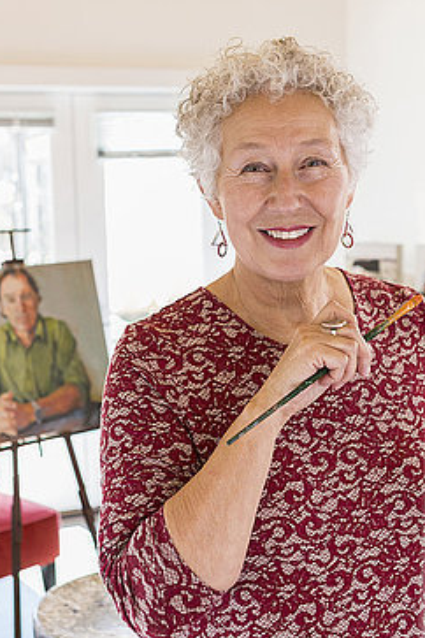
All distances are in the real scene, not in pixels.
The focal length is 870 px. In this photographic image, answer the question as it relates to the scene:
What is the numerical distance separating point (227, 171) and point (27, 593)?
9.97ft

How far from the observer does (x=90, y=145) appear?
446 cm

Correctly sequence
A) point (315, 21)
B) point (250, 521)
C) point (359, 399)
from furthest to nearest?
point (315, 21)
point (359, 399)
point (250, 521)

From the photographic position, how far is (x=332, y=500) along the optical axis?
3.77ft

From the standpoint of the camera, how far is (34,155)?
172 inches

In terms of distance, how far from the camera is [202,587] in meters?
1.04

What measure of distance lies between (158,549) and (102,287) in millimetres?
3605

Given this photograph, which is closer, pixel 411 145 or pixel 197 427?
pixel 197 427

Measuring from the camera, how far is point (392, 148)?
14.0ft

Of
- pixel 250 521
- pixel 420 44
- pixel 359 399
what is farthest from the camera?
pixel 420 44

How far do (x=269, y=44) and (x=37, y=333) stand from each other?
2.00m

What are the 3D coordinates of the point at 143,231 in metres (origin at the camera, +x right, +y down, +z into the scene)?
(-0.37, -0.47, 4.60)

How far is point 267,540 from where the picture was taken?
3.68ft

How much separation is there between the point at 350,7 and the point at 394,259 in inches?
56.7

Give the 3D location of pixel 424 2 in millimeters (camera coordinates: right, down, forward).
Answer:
(965, -1441, 3848)

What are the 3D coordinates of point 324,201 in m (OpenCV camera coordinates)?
(0.15, -0.16, 1.19)

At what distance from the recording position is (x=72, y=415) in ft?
9.97

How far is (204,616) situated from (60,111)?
11.9ft

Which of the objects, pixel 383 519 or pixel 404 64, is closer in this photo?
pixel 383 519

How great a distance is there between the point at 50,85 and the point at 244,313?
10.8 ft

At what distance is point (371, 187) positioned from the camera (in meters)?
4.48

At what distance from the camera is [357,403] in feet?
3.94

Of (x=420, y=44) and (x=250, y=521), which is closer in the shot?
(x=250, y=521)
